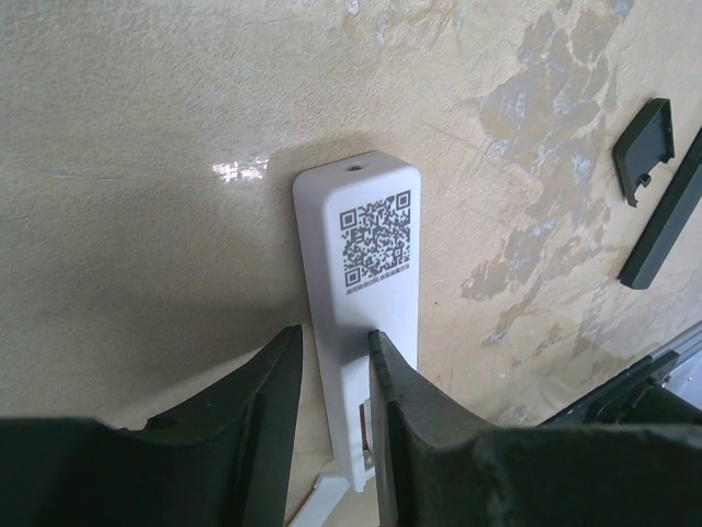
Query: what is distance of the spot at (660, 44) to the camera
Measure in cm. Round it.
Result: 20 centimetres.
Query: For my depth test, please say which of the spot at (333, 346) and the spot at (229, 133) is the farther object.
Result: The spot at (333, 346).
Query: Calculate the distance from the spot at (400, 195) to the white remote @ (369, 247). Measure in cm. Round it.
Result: 2 centimetres.
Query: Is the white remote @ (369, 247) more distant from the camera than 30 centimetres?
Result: No.
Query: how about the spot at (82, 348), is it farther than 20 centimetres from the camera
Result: No.
